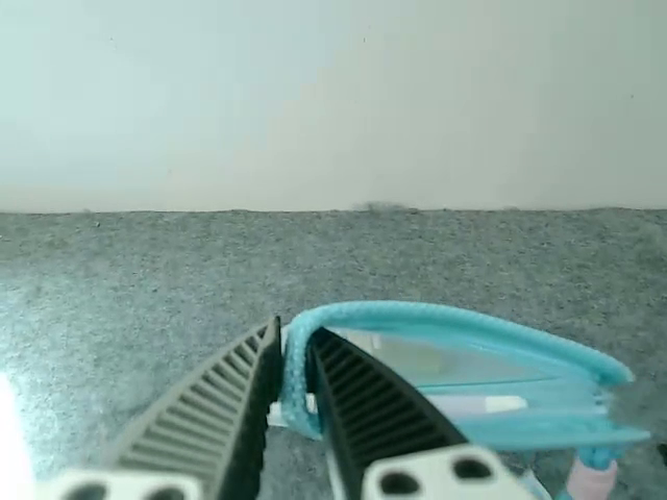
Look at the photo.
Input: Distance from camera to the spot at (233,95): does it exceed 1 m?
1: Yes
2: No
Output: 2
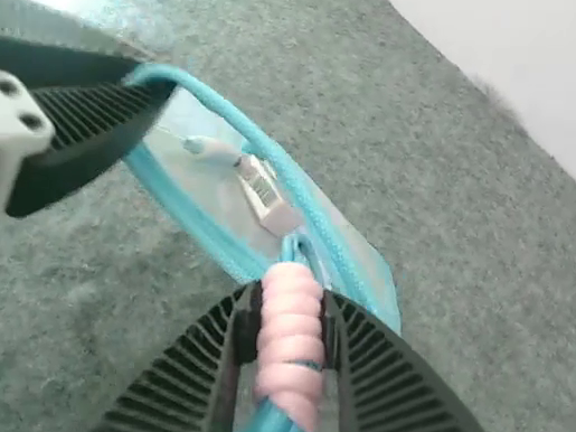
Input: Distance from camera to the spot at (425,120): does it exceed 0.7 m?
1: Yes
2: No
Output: 2
